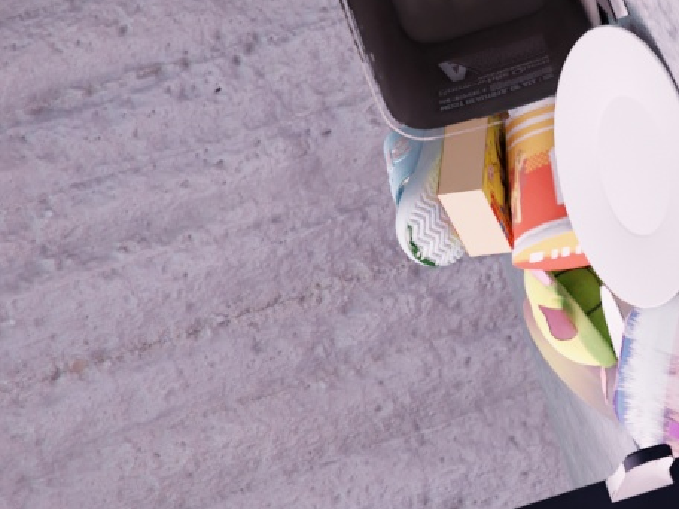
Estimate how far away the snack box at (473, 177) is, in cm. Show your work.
Edge pixels: (467, 120), (476, 256)
Physical size ≈ 11.9 cm
Size in pixels = √((476 - 467)² + (256 - 120)²) = 136 px
Focal length ≈ 1370 px
Depth = focal length × physical size / size in pixels = 1370 × 11.9 / 136 = 119.9 cm
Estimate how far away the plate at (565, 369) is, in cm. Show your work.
Edge pixels: (525, 307), (614, 419)
Physical size ≈ 15.4 cm
Size in pixels = √((614 - 525)² + (419 - 307)²) = 143 px
Depth = focal length × physical size / size in pixels = 1370 × 15.4 / 143 = 147.5 cm
